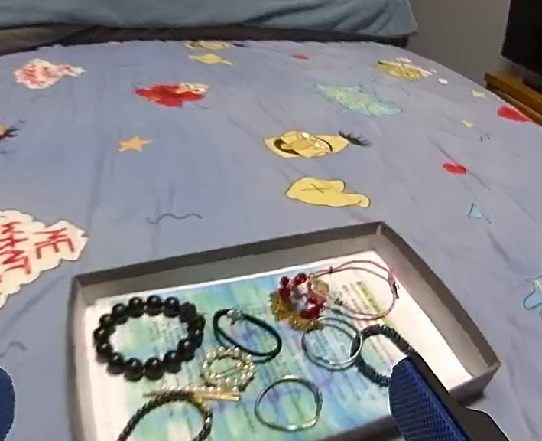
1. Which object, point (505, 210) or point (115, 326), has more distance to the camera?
point (505, 210)
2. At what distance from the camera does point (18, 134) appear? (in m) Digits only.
0.619
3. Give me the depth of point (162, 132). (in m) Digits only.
0.660
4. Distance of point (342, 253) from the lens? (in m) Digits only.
0.450
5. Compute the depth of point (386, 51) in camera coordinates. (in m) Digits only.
1.197
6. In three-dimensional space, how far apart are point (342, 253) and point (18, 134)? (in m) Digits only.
0.498
